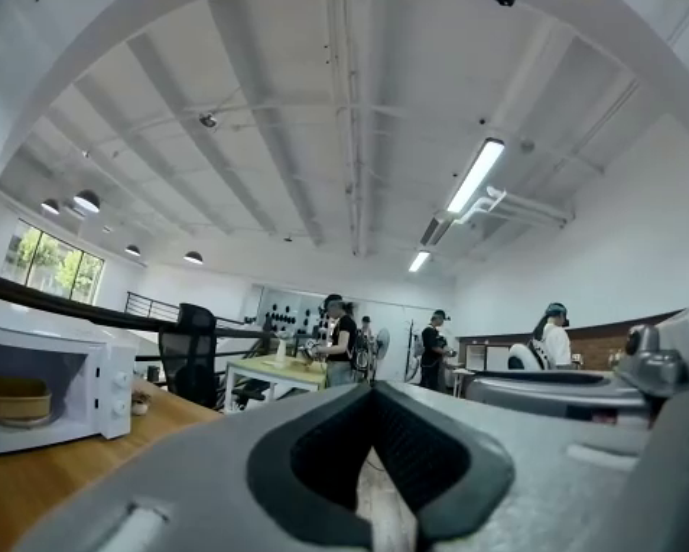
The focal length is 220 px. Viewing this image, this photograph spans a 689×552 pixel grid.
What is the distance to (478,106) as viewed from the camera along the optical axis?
5.337 ft

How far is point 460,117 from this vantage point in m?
1.832

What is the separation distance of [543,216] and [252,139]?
4.291 m

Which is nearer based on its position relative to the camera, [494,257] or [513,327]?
[513,327]

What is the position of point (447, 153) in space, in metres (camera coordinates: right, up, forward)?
(1.248, 1.543, 2.342)

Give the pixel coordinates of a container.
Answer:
(16, 402)

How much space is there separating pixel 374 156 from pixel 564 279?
3048mm

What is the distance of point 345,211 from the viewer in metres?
4.486

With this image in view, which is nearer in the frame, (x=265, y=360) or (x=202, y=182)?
(x=265, y=360)

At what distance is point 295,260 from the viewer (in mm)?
6050

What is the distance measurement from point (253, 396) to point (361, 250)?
14.572ft

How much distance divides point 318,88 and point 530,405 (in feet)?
9.578

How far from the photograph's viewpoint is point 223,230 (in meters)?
5.941

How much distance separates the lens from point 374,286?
5.646m

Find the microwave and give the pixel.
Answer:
(90, 377)

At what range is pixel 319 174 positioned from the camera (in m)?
3.523

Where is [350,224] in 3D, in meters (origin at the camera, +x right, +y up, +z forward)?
(0.110, 1.069, 4.491)

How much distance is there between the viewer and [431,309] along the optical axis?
17.736 feet

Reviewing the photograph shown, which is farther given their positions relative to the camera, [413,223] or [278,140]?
[413,223]
